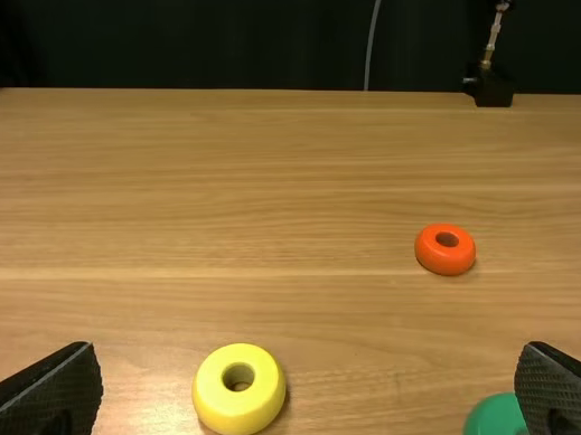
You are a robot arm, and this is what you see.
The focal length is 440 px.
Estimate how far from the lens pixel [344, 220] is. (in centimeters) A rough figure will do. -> About 37 cm
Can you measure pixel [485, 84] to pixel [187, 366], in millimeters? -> About 495 mm
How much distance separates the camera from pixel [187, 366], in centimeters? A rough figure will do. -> About 25 cm
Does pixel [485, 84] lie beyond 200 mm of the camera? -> Yes
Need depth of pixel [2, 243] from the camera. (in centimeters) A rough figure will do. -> About 34 cm
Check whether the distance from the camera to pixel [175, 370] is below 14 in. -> Yes
